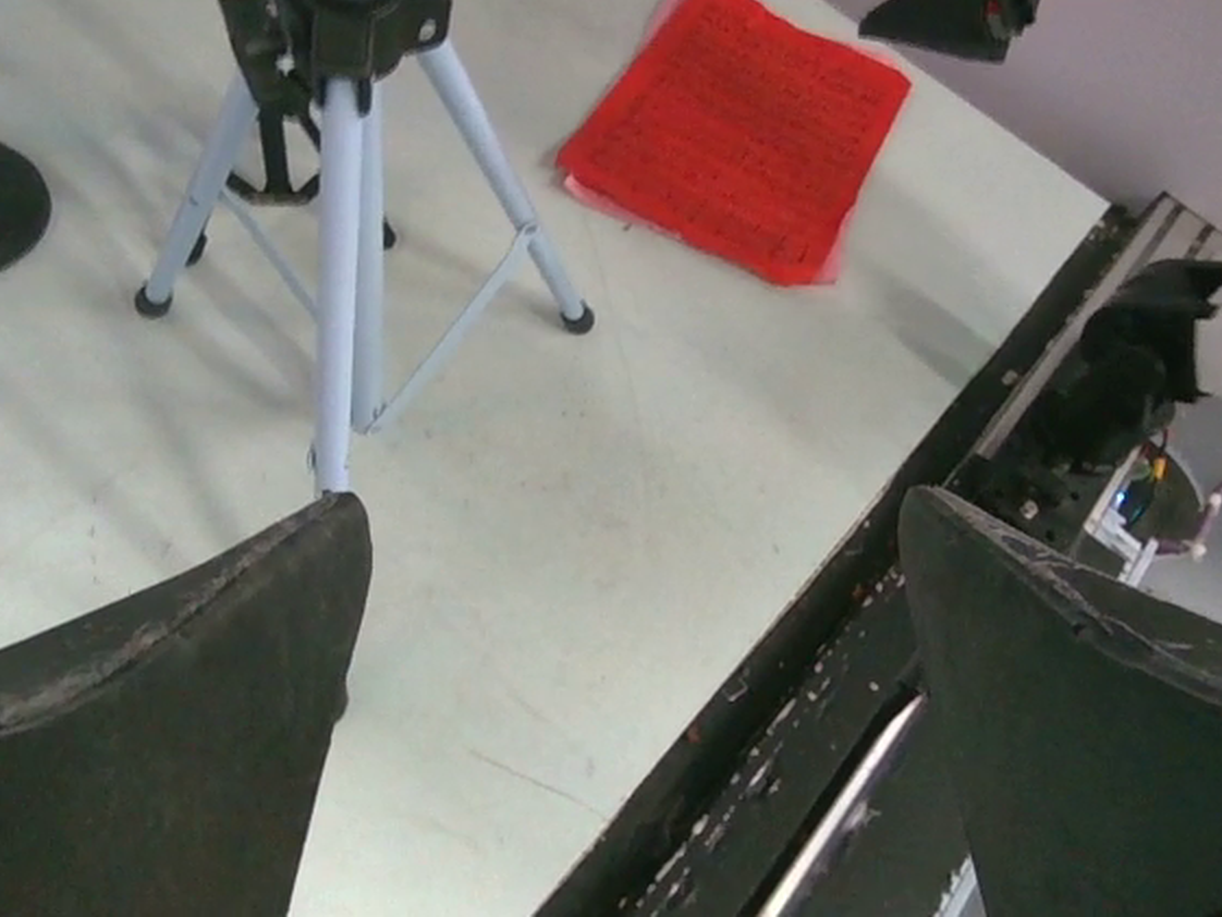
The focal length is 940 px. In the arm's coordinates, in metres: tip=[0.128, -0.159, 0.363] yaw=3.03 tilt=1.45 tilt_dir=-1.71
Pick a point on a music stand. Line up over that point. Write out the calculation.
Music stand: at (358, 3)
Going straight down, the gripper lands at: (476, 827)
Offset right in the image ≈ -0.072 m
Offset up in the image ≈ 0.191 m
Image right, in the arm's axes = (cos(yaw), sin(yaw)) = (cos(3.03), sin(3.03)) = (-0.994, 0.111)
Image up, in the arm's axes = (-sin(yaw), cos(yaw)) = (-0.111, -0.994)
Move = offset right * image right + offset up * image up = -0.072 * (-0.994, 0.111) + 0.191 * (-0.111, -0.994) = (0.050, -0.198) m
New position = tip + move = (0.128, -0.159) + (0.050, -0.198) = (0.178, -0.357) m
Distance to move = sqrt(0.050^2 + (-0.198)^2) = 0.204 m
Lined up already (within 0.02 m)? 0.204 >= 0.02, so no
